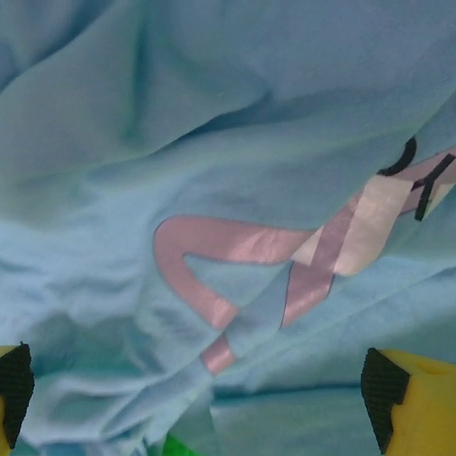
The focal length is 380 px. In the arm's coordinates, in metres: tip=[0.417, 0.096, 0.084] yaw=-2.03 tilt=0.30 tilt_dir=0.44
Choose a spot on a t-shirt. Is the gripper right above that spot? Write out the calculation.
T-shirt: pixel (176, 144)
Where the gripper would land: (232, 274)
Gap right in the picture ≈ -0.023 m
Gap up in the picture ≈ 0.050 m
Picture right, in the arm's axes = (cos(yaw), sin(yaw)) = (cos(-2.03), sin(-2.03)) = (-0.443, -0.896)
Picture up, in the arm's axes = (-sin(yaw), cos(yaw)) = (0.896, -0.443)
Move = gap right * picture right + gap up * picture up = -0.023 * (-0.443, -0.896) + 0.050 * (0.896, -0.443) = (0.055, -0.002) m
Goal = tip + move = (0.417, 0.096) + (0.055, -0.002) = (0.472, 0.094) m
Distance to move = sqrt(0.055^2 + (-0.002)^2) = 0.055 m
Lined up (within 0.02 m)? 0.055 >= 0.02, so no
